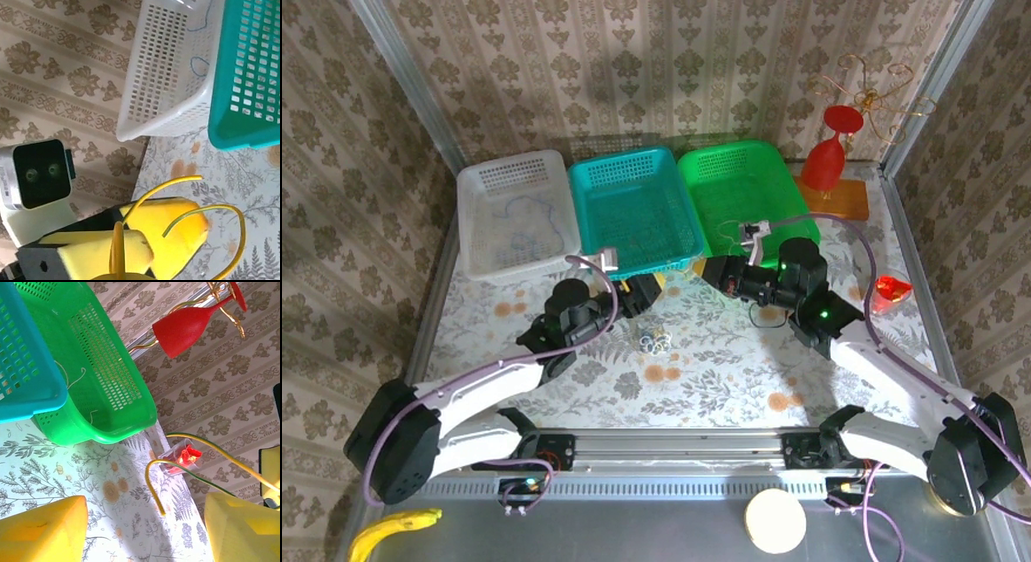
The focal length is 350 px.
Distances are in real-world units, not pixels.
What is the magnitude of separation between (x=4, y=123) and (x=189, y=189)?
39.4cm

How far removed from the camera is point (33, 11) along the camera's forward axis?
2.303ft

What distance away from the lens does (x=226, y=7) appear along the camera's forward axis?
0.406 meters

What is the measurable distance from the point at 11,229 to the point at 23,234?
0.011 meters

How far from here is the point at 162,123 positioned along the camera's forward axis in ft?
1.528

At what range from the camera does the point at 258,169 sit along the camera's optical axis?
43.0 cm

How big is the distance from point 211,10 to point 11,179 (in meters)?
0.550

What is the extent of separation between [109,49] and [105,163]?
0.252 m

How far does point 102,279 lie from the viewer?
83 millimetres

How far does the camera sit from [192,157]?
1.866 feet

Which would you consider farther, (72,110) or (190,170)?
(72,110)

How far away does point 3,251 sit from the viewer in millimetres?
690

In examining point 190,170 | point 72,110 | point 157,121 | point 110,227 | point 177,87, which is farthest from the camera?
point 72,110

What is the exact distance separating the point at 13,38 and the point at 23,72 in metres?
0.068

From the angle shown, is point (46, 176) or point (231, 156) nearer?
point (46, 176)

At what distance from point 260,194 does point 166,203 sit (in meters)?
0.235

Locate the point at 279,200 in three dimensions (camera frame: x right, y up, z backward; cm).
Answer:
(15.3, -6.7, -38.7)

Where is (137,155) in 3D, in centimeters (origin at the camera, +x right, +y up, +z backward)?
(-0.6, -3.7, -80.6)

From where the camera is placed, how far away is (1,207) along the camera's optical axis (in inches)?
8.78

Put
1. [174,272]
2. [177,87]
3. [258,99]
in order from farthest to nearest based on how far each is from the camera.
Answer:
1. [177,87]
2. [258,99]
3. [174,272]

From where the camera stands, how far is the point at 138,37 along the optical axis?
0.666 metres

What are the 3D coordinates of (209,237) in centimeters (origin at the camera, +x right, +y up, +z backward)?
(9.4, -13.2, -46.9)

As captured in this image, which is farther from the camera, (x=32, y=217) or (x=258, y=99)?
(x=258, y=99)
